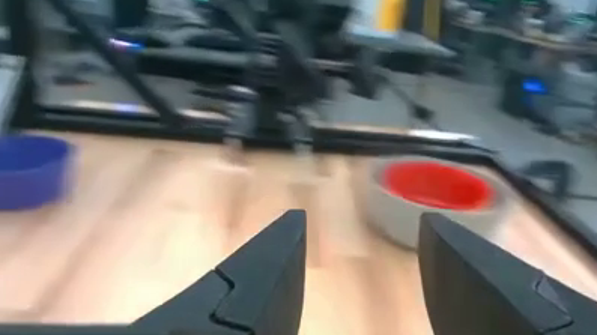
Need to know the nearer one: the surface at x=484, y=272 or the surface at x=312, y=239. The surface at x=484, y=272
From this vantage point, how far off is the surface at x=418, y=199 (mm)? 575 mm
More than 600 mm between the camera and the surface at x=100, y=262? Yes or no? No
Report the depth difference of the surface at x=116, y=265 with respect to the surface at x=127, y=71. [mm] -285 mm
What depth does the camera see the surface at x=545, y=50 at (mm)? 4613 mm
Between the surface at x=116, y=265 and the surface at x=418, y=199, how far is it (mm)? 335 mm
